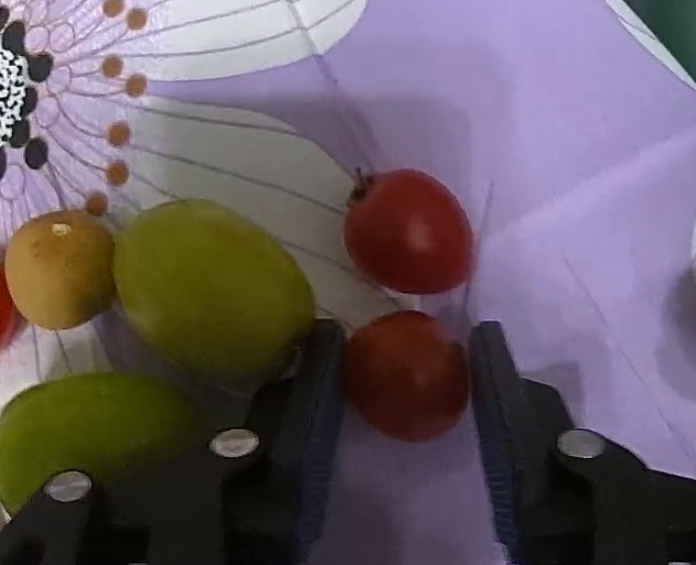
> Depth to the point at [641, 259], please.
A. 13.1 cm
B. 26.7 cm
A. 13.1 cm
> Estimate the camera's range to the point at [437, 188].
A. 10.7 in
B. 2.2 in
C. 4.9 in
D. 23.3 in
C. 4.9 in
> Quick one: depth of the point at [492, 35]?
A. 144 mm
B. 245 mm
A. 144 mm
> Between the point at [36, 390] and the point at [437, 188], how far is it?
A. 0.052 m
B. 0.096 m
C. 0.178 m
B. 0.096 m
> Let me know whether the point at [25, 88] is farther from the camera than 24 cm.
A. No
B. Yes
A. No
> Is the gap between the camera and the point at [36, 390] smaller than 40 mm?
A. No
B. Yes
A. No
